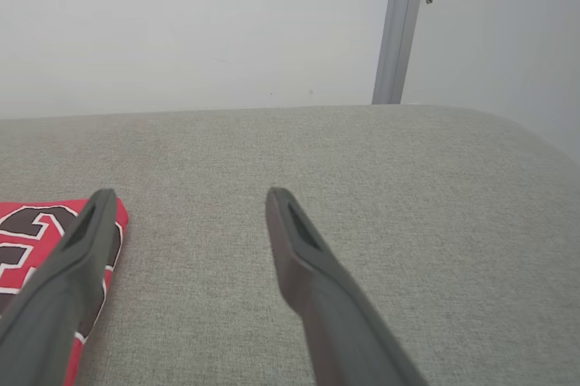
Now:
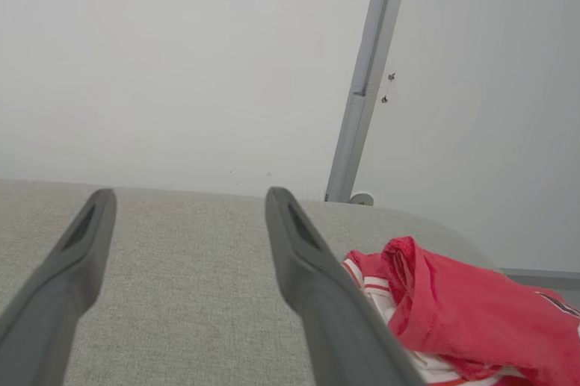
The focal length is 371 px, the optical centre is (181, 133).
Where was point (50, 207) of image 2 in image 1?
[105, 123]
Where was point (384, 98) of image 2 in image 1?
out of view
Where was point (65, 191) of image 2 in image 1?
[116, 112]
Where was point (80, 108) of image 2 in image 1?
[121, 43]
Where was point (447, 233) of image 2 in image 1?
[498, 115]
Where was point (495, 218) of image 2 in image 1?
[558, 116]
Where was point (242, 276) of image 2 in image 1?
[287, 158]
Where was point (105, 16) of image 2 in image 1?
out of view
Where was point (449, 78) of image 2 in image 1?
out of view
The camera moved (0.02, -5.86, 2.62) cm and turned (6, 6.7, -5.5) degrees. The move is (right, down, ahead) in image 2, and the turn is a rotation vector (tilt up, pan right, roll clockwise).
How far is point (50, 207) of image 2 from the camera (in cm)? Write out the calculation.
Match in image 1: (105, 123)
Lens distortion: small
Without the rotation = (105, 123) rotated by (-6, -6.7, 5.5) degrees = (58, 153)
Disparity in y = 153 − 207 = -54 px
Pixels from centre = 153 − 133 = 20 px
Depth = (focal length × move down − pixels from centre × move ahead) ÷ disparity = (371 × (-5.86) − 20 × 2.62) ÷ (-54) = (-2174.06 − 52.4) ÷ (-54) = -2226.46 ÷ (-54) = 41.2 cm
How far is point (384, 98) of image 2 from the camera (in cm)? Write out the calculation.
Match in image 1: out of view, so can't triangulate
Estimated depth ≈ 61.4 cm
